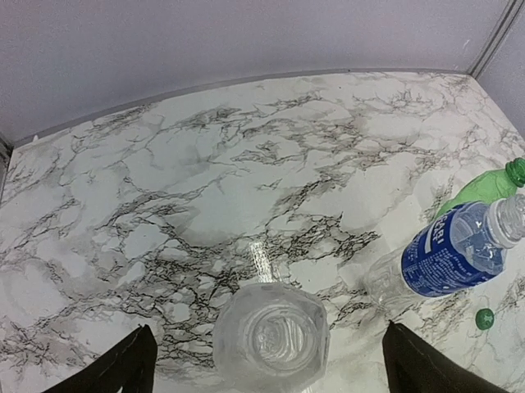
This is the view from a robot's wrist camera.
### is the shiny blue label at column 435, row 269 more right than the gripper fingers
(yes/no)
Yes

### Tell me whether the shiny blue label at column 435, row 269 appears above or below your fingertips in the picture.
In the picture, the shiny blue label at column 435, row 269 is above the fingertips.

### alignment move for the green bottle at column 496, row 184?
The lateral and vertical move bringing the gripper in line with the green bottle at column 496, row 184 is 25.2 cm to the right and 0.7 cm up.

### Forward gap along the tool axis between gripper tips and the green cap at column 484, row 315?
Projected onto the approach axis, the distance from the fingertips to the green cap at column 484, row 315 comes to 12.1 cm.

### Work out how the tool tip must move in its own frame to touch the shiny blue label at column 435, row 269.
The TCP reaches the shiny blue label at column 435, row 269 after a tool-frame translation of 11.7 cm to the right, 2.7 cm down and 7.1 cm forward.

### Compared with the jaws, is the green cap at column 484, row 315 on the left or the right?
From the hand's current position, the green cap at column 484, row 315 is to the right.

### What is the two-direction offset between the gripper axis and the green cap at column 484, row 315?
The sideways and vertical offset from the gripper's axis to the green cap at column 484, row 315 is 28.9 cm to the right and 16.5 cm down.

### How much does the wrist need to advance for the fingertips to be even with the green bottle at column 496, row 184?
The forward distance from the fingertips along the tool axis to the green bottle at column 496, row 184 is 15.9 cm.

